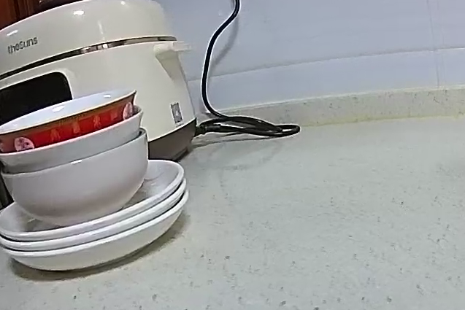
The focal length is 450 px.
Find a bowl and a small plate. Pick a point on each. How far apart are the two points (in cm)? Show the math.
Bowl: at (91, 187), depth: about 28.9 cm
Small plate: at (99, 252), depth: about 28.8 cm
Offset across the image: about 4.4 cm
Depth offset = 28.9 - 28.8 = 0.1 cm
Straight-line distance = sqrt(offset across the image^2 + depth offset^2) = sqrt(4.4^2 + 0.1^2) = 4.4 cm
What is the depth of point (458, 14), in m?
0.512
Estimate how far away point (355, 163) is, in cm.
41.8
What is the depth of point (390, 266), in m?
0.225
